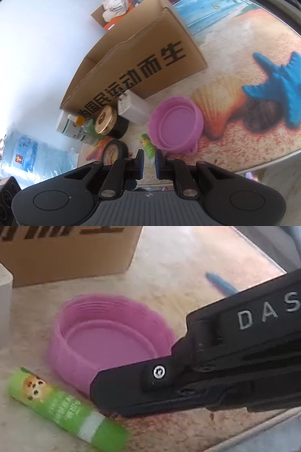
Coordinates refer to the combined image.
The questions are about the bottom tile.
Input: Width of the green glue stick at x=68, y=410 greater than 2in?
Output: no
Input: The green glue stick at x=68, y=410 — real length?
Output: about 2.6in
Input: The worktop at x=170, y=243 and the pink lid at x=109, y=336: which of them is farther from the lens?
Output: the worktop
